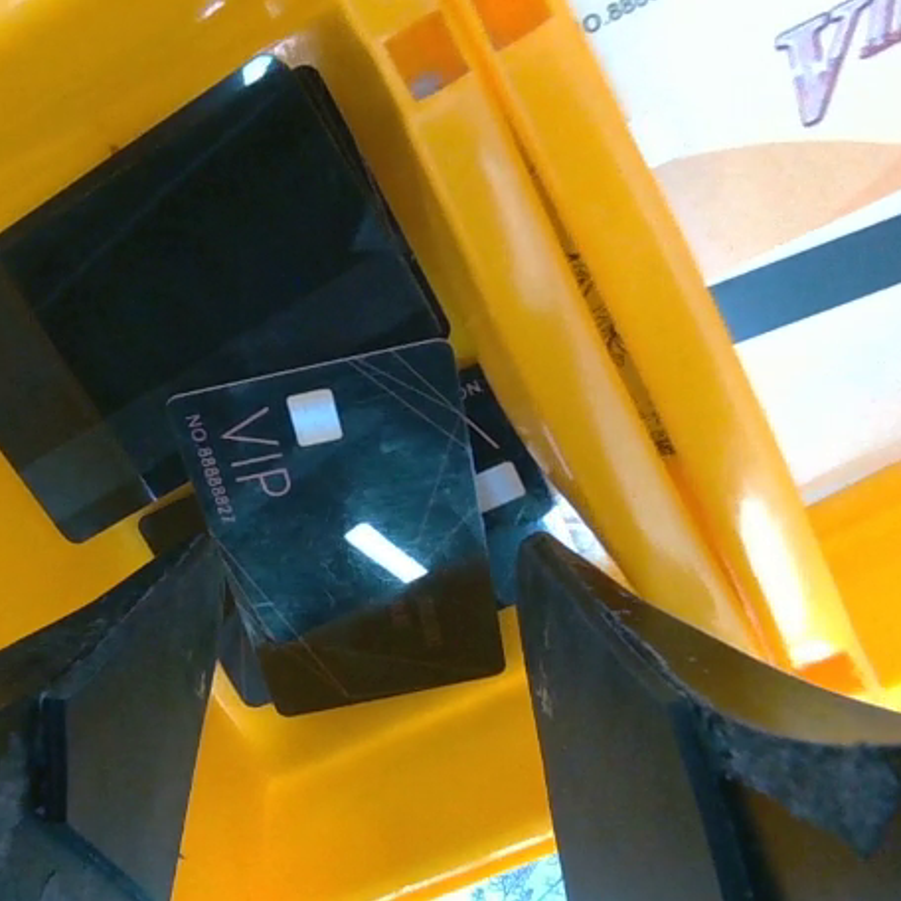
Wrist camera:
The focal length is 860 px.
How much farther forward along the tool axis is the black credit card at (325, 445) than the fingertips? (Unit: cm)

1.3 cm

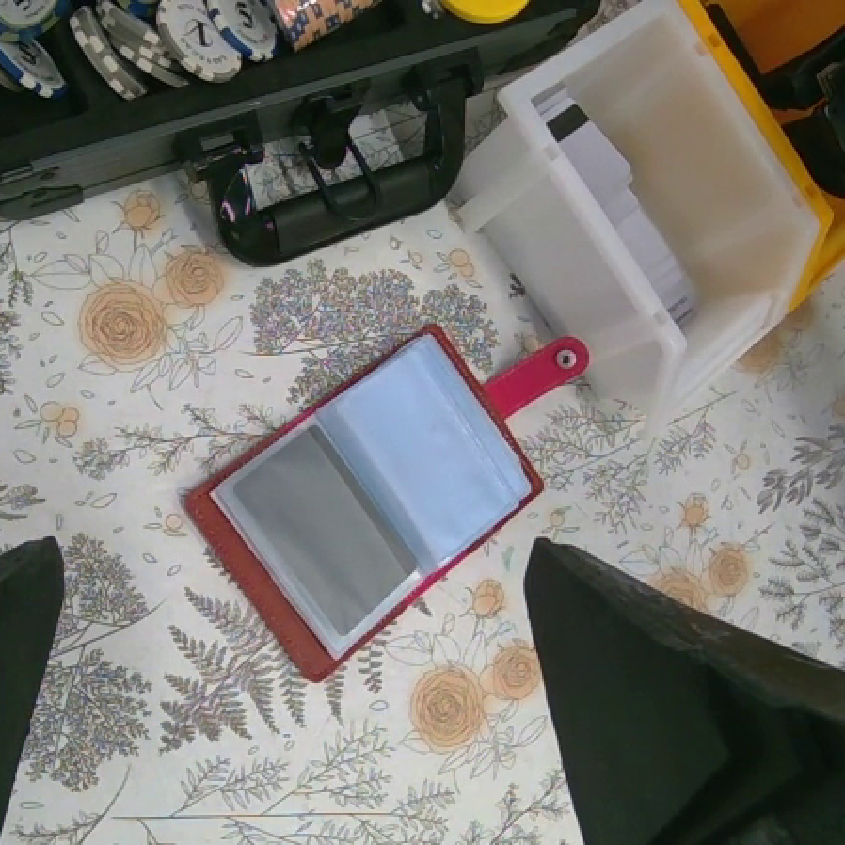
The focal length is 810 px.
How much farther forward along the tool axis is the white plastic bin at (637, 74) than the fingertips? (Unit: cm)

33.4 cm

